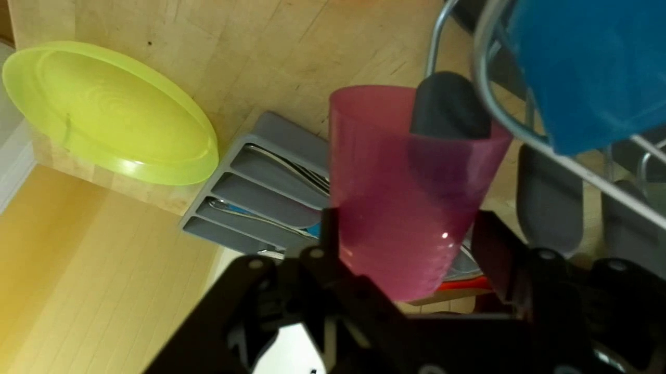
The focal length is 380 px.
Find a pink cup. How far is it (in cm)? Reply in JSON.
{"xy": [410, 179], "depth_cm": 13.6}
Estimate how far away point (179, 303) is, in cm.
144.7
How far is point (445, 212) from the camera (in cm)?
14.4
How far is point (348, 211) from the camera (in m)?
0.156
